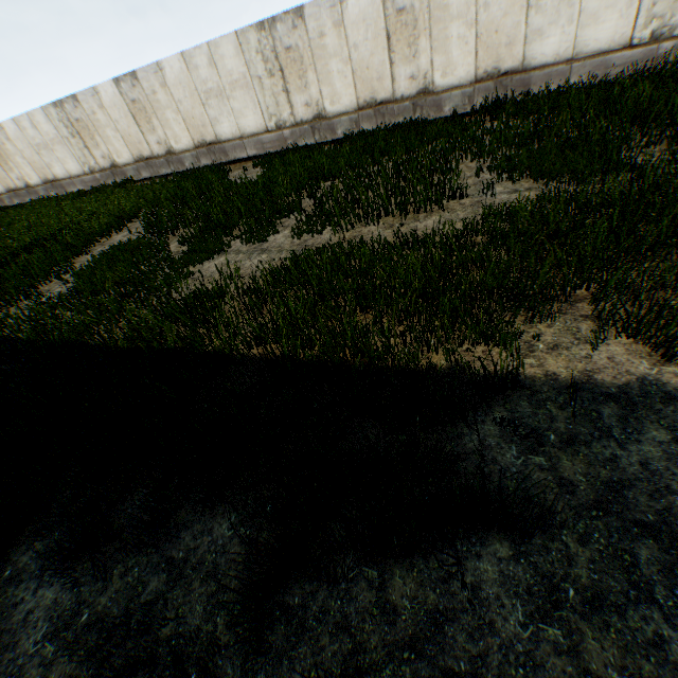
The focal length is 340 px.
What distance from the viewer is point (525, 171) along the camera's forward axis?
20.9ft

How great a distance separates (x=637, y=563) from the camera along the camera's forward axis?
1.92 m

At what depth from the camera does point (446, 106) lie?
10.7 meters

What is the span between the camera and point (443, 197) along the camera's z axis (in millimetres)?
6230

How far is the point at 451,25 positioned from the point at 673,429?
38.5 ft

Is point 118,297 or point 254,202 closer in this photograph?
point 118,297

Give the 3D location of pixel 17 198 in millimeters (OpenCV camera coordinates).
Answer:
(-19147, -8359, 20188)

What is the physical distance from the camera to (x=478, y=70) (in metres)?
9.88

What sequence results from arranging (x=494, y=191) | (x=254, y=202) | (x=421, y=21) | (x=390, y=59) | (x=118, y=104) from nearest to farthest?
(x=494, y=191), (x=254, y=202), (x=421, y=21), (x=390, y=59), (x=118, y=104)

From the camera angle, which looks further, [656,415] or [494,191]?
[494,191]

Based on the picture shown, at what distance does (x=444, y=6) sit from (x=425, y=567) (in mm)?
12874

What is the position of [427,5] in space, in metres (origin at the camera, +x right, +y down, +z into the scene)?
(2.43, -9.16, 9.32)

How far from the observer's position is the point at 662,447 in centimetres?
233

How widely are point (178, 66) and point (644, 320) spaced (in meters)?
16.1

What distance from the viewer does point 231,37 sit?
37.0 feet

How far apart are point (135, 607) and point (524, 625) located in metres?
2.50

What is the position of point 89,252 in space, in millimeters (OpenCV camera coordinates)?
(-6911, -2392, 9391)

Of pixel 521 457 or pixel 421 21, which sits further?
pixel 421 21

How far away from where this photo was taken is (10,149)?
58.4ft

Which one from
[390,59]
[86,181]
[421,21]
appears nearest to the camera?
[421,21]

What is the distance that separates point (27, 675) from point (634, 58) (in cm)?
1499

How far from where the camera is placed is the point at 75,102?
48.3ft

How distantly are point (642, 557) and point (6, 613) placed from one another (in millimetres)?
4325
